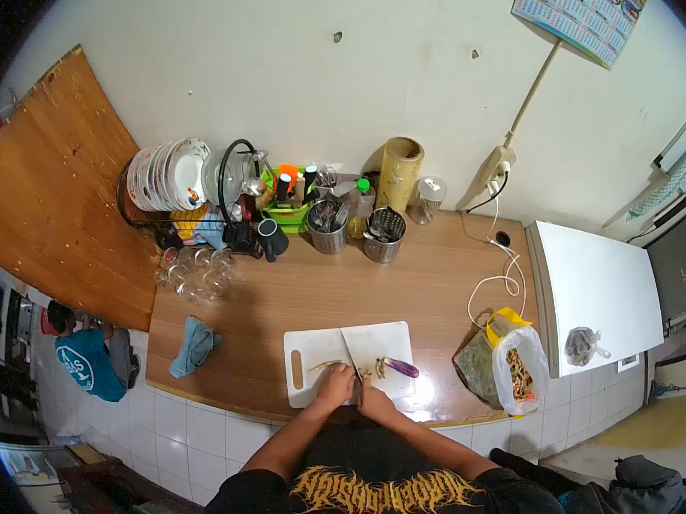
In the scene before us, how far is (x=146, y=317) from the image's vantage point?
75.9 centimetres

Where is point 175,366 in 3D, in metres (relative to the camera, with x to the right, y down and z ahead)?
(-0.531, 0.332, 0.648)

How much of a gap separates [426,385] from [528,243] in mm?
653

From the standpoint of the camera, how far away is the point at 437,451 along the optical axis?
384 millimetres

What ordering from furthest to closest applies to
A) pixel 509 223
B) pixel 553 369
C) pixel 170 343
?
1. pixel 509 223
2. pixel 170 343
3. pixel 553 369

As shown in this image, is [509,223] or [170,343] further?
[509,223]

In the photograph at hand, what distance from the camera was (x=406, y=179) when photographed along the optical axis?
0.66m

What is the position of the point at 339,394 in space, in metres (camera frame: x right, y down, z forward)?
(-0.012, 0.343, 0.596)

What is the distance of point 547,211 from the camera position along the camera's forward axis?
72.6cm

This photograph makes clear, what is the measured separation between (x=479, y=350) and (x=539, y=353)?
0.18 meters

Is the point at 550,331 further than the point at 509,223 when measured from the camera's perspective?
No

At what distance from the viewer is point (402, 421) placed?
1.651 feet

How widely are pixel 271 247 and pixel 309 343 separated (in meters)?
0.31

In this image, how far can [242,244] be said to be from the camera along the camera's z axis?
0.79 metres

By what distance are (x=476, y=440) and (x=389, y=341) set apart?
1.19 meters

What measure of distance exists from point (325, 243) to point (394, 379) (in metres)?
0.45

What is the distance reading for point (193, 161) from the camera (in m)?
0.62

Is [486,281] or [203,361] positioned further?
[486,281]

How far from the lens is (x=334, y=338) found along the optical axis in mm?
735

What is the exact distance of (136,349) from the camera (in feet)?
4.68

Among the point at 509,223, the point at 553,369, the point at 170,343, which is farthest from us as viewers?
the point at 509,223

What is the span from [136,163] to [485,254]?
1.12 meters

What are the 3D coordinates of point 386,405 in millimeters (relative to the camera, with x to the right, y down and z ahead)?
(102, 361, 559)
